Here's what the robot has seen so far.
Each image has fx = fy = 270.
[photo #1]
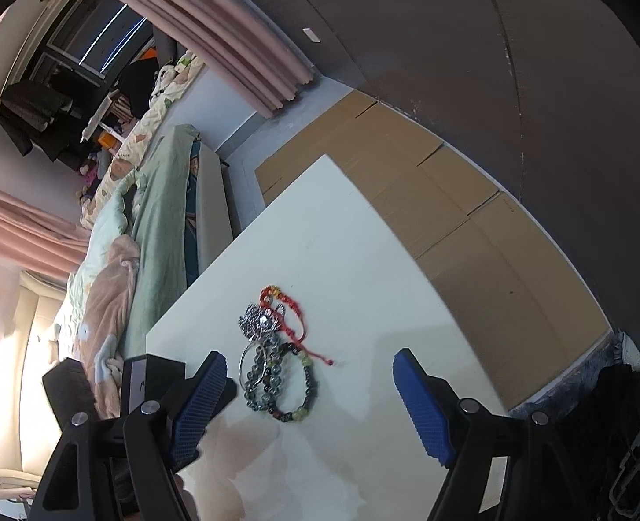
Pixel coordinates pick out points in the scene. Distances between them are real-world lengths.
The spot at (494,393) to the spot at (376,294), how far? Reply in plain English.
Approximately 4.5 inches.
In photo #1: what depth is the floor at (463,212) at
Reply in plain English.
That's 25.2 inches.
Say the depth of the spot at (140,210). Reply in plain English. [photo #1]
Around 32.7 inches.
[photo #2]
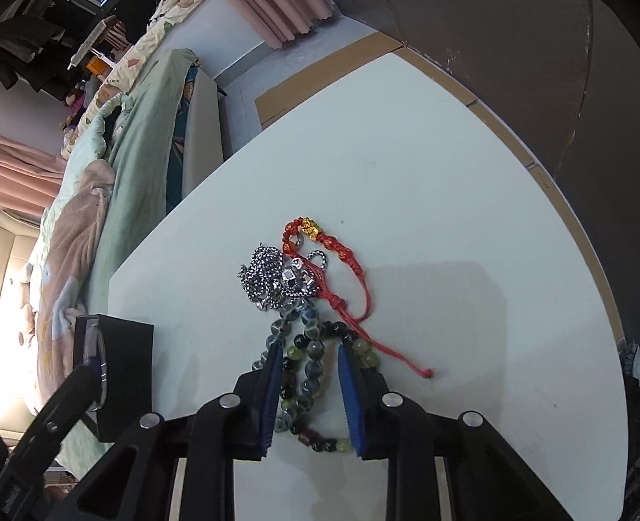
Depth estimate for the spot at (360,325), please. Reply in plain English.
I'd say 5.1 inches.
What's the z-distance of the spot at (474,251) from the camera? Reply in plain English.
Somewhere near 4.4 inches.
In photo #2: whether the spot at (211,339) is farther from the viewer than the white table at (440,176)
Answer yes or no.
yes
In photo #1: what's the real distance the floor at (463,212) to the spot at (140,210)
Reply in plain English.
That's roughly 41.6 inches.
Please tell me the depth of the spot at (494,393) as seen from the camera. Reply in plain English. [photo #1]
Looks like 4.9 inches.
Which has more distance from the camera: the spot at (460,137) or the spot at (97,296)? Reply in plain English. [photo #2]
The spot at (97,296) is more distant.
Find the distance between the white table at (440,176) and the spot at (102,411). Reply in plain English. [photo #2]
11.7 inches or so.
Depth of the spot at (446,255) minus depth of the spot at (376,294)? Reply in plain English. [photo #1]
Estimated 16.7 inches.
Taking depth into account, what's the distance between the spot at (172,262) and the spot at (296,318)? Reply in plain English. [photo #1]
The distance is about 21.5 inches.
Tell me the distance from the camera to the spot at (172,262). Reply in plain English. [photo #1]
I'd estimate 25.2 inches.
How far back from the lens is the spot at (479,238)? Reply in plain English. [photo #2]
Roughly 4.4 inches from the viewpoint.
